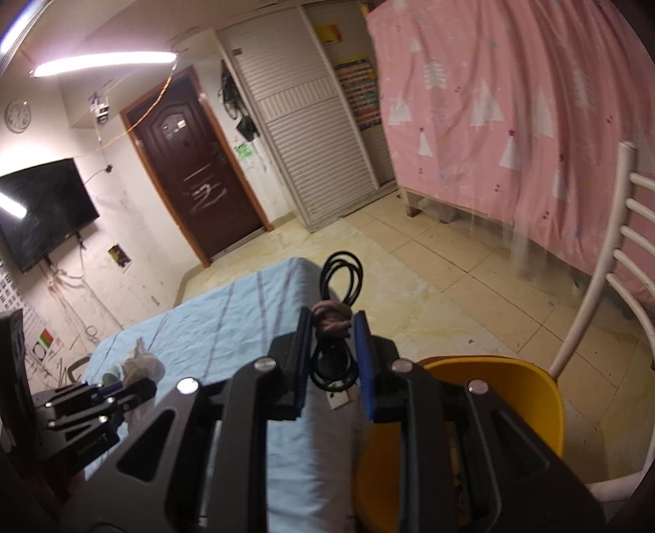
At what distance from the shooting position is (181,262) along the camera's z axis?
2.489 m

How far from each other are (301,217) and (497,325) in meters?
1.759

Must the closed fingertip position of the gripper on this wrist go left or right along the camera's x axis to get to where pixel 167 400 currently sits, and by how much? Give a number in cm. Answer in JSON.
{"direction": "left", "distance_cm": 5.0}

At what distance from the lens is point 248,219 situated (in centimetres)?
265.2

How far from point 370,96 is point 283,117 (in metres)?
0.825

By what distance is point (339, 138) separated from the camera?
1967 mm

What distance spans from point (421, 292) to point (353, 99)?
5.642ft

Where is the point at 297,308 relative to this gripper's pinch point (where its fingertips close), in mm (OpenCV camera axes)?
(-39, 17, 139)

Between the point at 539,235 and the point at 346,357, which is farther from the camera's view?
the point at 539,235

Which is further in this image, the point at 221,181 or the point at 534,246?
the point at 221,181

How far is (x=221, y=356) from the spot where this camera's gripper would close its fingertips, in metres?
0.185

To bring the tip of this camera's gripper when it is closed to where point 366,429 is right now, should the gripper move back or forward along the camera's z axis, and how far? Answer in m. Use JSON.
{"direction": "forward", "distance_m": 0.116}

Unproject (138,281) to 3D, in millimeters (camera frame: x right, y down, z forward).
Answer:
(-1593, 190, 1621)

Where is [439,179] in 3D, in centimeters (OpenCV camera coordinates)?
(61.5, -45.1, 129.4)

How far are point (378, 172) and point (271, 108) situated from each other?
44.41 inches

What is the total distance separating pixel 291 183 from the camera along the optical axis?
1993 millimetres

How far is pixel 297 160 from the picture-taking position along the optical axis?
1.926 m

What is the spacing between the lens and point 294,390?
2.87 inches

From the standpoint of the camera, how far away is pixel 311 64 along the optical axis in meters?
1.613

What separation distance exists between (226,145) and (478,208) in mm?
2268

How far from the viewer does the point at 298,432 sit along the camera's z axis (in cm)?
15.2

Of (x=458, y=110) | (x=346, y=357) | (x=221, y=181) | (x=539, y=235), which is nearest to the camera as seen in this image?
(x=346, y=357)

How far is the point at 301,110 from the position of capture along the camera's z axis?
176.2 centimetres

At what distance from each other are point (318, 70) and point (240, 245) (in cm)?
196.2

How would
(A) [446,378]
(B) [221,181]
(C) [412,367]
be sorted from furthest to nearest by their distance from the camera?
(B) [221,181], (A) [446,378], (C) [412,367]

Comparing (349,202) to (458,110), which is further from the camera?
(349,202)

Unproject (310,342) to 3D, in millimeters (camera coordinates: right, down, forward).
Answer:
(-9, 34, 99)
